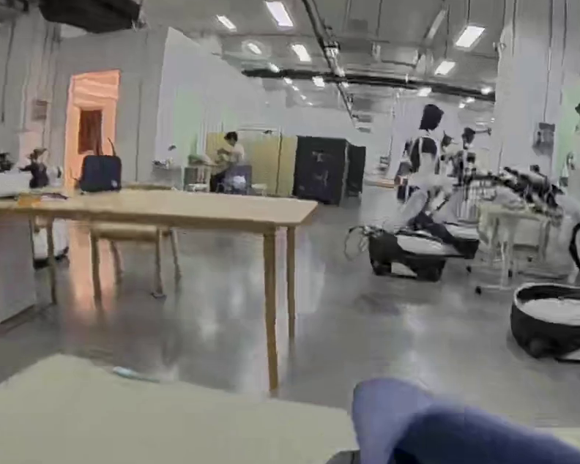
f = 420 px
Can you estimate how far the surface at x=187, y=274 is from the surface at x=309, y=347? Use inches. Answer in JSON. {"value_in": 62.8}
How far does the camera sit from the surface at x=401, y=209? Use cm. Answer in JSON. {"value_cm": 353.5}
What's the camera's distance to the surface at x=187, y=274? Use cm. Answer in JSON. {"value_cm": 340.3}
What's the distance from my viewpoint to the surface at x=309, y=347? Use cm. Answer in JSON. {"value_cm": 215.2}
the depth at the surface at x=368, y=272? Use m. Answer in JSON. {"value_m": 3.700}
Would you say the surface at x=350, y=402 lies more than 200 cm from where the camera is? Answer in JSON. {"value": false}
